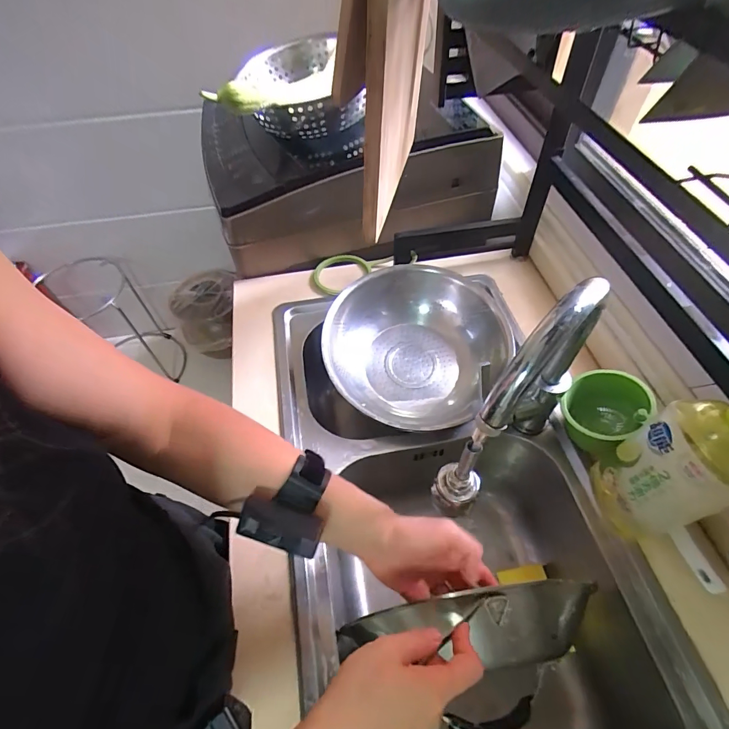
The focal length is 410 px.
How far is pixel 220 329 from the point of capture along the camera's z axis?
58.55 inches

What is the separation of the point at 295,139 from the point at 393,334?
41.3 cm

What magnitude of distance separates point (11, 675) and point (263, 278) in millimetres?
648

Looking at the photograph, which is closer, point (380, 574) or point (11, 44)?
point (380, 574)

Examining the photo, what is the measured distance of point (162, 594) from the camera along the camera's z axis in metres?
0.38

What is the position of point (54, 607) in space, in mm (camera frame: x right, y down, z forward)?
(-271, 213, 359)

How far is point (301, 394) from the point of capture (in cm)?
64.5

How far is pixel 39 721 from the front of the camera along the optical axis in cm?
32.5

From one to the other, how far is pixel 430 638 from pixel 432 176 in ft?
2.39

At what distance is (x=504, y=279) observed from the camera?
865 mm

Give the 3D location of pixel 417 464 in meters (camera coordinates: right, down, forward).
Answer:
(0.081, 0.151, 0.622)

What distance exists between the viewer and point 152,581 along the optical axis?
0.38 meters

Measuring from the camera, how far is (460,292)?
27.33 inches

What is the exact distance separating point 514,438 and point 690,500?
227mm

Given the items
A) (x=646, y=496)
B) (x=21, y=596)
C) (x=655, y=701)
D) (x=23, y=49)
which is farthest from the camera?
(x=23, y=49)

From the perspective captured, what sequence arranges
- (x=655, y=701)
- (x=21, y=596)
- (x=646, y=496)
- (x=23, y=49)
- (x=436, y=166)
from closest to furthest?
1. (x=21, y=596)
2. (x=646, y=496)
3. (x=655, y=701)
4. (x=436, y=166)
5. (x=23, y=49)

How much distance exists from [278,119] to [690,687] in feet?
3.17

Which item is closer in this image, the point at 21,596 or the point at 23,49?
the point at 21,596

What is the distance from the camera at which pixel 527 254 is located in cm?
81.7

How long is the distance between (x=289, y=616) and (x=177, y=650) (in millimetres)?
137

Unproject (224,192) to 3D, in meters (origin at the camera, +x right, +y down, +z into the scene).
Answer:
(-0.285, -0.351, 0.836)

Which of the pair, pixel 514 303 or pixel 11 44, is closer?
pixel 514 303

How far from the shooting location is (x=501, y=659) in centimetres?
39.2
